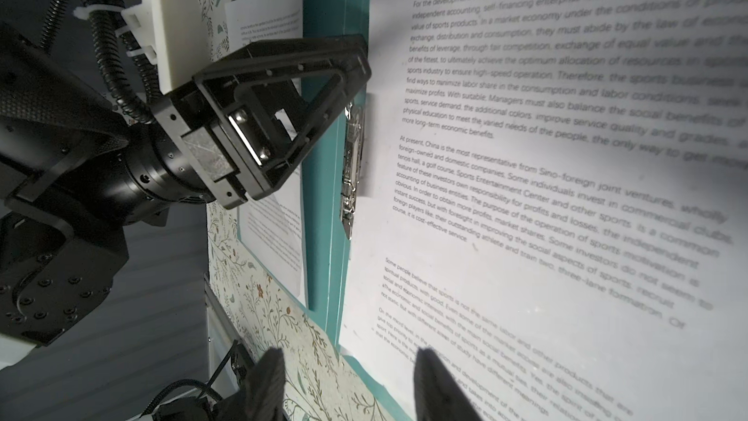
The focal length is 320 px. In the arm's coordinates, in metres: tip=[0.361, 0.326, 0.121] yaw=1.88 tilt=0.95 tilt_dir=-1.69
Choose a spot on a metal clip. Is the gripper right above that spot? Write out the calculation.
Metal clip: at (352, 175)
Going straight down, the gripper lands at: (510, 275)
Error right in the image ≈ -0.116 m
Error up in the image ≈ 0.039 m
Image right, in the arm's axes = (cos(yaw), sin(yaw)) = (cos(1.88), sin(1.88)) = (-0.304, 0.953)
Image up, in the arm's axes = (-sin(yaw), cos(yaw)) = (-0.953, -0.304)
Move = error right × image right + error up × image up = -0.116 × (-0.304, 0.953) + 0.039 × (-0.953, -0.304) = (-0.002, -0.122) m
Target = tip + move = (0.361, 0.326) + (-0.002, -0.122) = (0.359, 0.204) m
Length of the move = √((-0.002)² + (-0.122)²) = 0.122 m
Lined up (within 0.02 m)? 0.122 ≥ 0.02, so no
